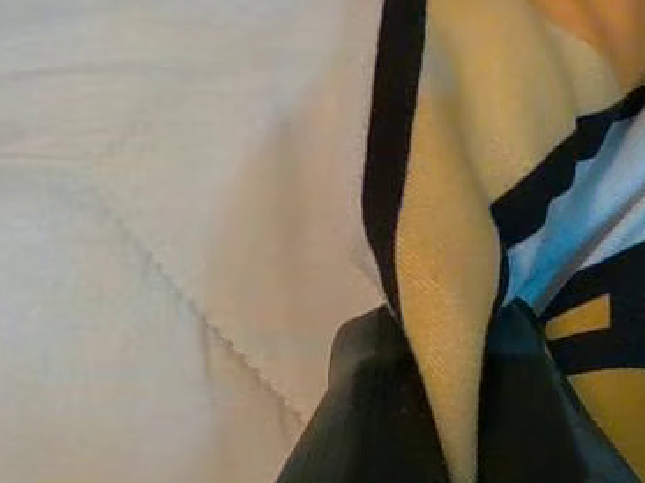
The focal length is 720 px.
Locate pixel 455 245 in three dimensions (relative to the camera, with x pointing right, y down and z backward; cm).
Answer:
(1.4, 0.1, -7.4)

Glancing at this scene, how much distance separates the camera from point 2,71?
7.43 inches

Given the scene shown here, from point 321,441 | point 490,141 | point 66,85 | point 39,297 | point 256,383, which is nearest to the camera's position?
point 321,441

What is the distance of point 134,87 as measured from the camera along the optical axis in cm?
17.4

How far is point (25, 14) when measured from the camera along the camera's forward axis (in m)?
0.20

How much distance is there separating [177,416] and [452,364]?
0.260ft

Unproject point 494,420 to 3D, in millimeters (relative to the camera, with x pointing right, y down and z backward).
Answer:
(16, 16, -63)

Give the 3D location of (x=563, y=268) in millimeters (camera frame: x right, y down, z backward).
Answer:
(34, 4, -98)

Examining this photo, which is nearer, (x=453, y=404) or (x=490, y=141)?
(x=453, y=404)

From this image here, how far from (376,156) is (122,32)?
121mm

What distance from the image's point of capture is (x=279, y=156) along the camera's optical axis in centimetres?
15.3

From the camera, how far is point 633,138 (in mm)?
101

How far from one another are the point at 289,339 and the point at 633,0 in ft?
0.27

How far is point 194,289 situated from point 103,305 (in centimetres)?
2.0

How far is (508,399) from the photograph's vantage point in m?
0.06

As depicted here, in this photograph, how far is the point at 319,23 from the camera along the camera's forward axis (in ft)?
0.55

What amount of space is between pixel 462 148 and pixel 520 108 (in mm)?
14

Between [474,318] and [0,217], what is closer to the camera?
[474,318]

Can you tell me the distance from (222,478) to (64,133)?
0.304ft

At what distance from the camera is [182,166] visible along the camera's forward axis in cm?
15.9

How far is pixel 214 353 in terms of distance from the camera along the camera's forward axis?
0.446 feet

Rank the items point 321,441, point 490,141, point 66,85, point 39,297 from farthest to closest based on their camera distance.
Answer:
point 66,85 > point 39,297 > point 490,141 > point 321,441
